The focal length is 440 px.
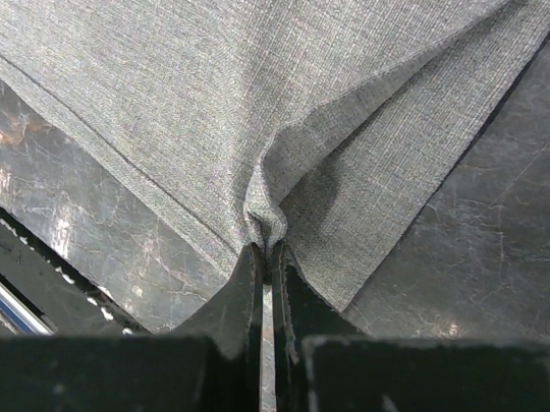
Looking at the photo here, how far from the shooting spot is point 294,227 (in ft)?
0.558

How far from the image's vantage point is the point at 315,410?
0.031m

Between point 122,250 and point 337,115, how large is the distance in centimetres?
13.0

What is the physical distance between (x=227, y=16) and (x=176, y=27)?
0.083ft

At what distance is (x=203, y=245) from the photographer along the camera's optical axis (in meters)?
0.192

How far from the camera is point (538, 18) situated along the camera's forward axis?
11.4 centimetres

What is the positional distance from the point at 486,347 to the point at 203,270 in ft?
0.555

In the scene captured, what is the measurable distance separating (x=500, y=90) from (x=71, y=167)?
0.195m

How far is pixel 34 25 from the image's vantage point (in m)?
0.212

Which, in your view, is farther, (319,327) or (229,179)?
(229,179)

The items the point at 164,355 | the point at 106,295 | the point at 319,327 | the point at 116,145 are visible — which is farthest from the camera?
the point at 106,295

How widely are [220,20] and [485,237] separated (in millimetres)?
119

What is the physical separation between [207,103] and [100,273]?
11.5 cm

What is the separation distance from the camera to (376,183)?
0.491ft

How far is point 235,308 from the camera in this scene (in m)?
0.090

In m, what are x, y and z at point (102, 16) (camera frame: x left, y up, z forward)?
(0.075, 0.082, 0.190)

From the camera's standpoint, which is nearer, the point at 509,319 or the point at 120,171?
the point at 509,319

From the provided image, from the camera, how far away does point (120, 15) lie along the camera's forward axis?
0.186m

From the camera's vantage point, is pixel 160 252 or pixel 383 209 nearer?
pixel 383 209

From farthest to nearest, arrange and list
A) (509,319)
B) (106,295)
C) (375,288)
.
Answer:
(106,295)
(375,288)
(509,319)

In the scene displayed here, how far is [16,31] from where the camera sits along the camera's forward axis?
21.9 cm

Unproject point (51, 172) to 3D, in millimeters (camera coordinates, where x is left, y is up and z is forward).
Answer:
(119, 18, 233)

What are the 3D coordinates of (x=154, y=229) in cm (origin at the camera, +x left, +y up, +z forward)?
(5.6, -1.1, 20.4)
